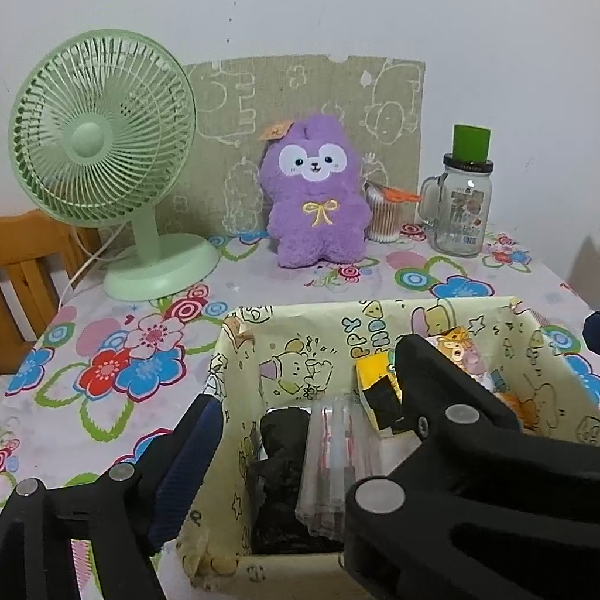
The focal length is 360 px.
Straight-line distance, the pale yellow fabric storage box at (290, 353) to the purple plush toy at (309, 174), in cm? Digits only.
29.4
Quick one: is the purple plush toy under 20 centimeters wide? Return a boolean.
true
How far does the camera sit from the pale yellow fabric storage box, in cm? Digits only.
22.3
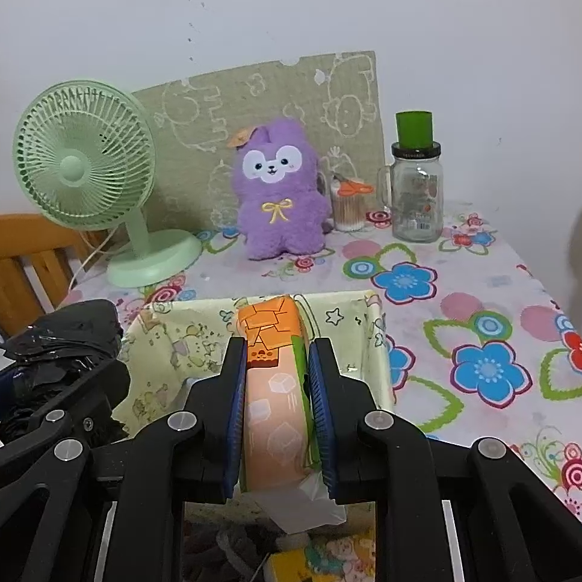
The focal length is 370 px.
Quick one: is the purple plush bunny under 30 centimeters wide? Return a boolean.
true
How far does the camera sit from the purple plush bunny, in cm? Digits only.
52.4
